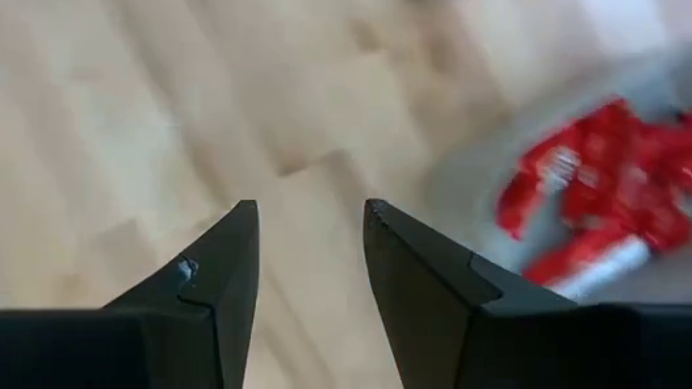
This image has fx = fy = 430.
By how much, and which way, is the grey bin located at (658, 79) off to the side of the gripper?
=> 23 centimetres to the right
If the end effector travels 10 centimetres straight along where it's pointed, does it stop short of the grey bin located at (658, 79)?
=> Yes
